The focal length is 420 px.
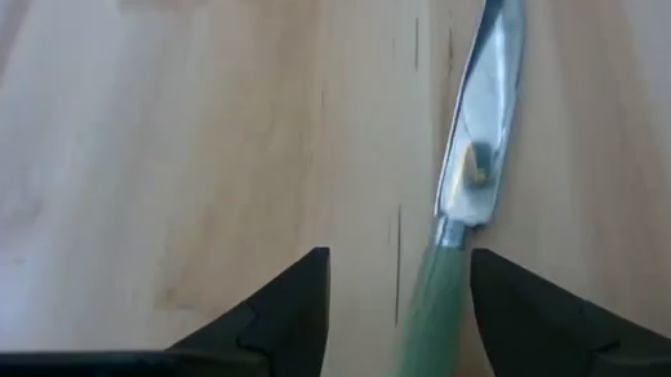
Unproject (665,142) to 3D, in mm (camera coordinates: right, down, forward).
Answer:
(106, -15, 127)

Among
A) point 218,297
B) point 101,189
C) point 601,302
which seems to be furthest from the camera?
point 101,189

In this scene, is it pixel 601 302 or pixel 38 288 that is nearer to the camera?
pixel 601 302

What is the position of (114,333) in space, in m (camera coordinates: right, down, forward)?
(-0.070, 0.046, 0.136)

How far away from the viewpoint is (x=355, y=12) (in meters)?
0.165

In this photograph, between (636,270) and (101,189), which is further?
(101,189)

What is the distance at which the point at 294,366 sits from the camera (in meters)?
0.072

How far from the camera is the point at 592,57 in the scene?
141 mm

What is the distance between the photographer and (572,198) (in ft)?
0.413

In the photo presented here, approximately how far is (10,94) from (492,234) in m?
0.196

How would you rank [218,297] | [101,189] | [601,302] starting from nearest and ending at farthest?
[601,302]
[218,297]
[101,189]

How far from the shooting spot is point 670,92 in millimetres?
132

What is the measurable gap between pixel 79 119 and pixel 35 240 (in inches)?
1.91

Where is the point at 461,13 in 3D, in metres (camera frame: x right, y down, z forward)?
(0.048, -0.067, 0.157)

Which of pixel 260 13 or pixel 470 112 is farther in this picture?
pixel 260 13

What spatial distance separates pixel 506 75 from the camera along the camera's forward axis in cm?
14.3

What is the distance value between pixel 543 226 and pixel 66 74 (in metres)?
0.192

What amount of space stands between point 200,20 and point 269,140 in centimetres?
6.7

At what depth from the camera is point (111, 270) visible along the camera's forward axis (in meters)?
0.144

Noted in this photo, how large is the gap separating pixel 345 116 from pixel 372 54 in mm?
28

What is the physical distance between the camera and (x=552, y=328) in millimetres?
66

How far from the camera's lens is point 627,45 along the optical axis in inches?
5.53

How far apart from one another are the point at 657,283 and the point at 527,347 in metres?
0.069
